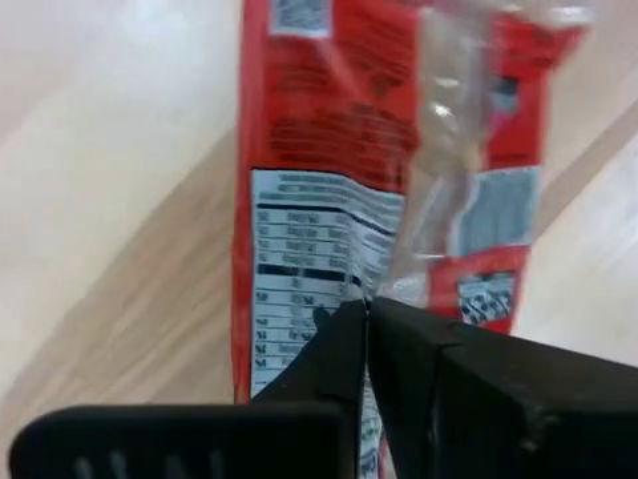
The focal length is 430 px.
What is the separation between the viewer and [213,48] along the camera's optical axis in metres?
0.138

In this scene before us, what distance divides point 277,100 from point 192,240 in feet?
0.189

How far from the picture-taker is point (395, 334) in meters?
0.080

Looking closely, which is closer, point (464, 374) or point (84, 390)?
point (464, 374)

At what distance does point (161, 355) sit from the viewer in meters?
0.158

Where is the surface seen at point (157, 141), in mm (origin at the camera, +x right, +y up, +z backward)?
(-53, 32, -142)

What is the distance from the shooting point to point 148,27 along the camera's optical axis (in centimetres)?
13.5

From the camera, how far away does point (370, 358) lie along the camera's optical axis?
0.293 feet

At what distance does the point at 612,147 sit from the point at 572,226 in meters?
0.033

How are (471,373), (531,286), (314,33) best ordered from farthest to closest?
(531,286) > (314,33) > (471,373)

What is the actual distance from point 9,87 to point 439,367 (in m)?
0.149

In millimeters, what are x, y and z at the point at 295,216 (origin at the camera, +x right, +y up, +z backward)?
(-7, 7, -132)

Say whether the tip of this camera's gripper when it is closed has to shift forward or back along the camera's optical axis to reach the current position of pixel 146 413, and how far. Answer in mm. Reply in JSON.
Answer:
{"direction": "back", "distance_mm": 73}

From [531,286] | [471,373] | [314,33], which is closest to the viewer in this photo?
[471,373]

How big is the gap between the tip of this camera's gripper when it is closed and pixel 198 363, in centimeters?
8.0

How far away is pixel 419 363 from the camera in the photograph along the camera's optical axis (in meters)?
0.066

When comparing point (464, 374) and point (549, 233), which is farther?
point (549, 233)

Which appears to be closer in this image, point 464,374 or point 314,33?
point 464,374

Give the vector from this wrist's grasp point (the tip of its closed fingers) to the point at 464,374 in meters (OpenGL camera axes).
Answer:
(0.010, 0.001, 0.049)

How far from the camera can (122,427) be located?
0.036m

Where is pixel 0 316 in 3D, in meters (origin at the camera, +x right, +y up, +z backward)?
(-0.111, -0.027, -0.149)

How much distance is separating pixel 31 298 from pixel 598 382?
0.165 m

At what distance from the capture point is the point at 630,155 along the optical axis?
0.542 feet

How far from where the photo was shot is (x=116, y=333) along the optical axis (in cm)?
15.3

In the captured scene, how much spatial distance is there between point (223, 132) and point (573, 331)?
0.161m

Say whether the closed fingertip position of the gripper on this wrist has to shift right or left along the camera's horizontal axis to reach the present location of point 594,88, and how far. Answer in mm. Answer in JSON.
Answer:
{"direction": "right", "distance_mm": 91}
